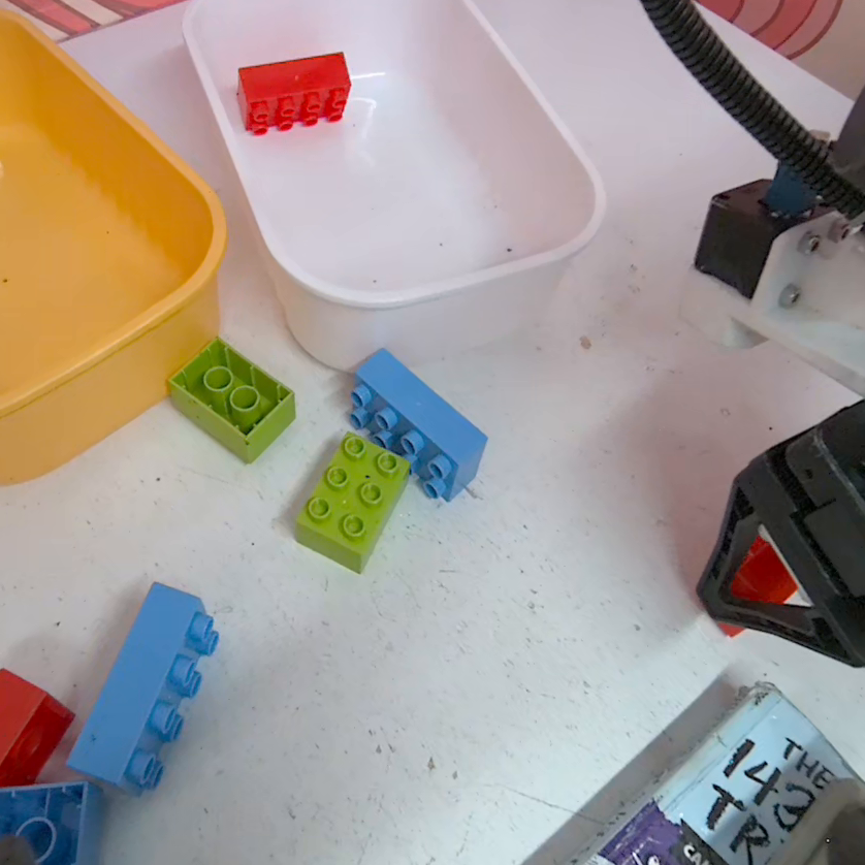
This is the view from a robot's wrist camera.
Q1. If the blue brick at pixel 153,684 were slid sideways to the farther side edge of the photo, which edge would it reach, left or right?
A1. right

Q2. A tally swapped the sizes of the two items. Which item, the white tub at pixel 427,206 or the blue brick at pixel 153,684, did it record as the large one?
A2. the blue brick

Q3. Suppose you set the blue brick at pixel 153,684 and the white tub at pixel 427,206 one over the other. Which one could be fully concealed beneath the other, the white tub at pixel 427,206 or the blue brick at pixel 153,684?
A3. the blue brick

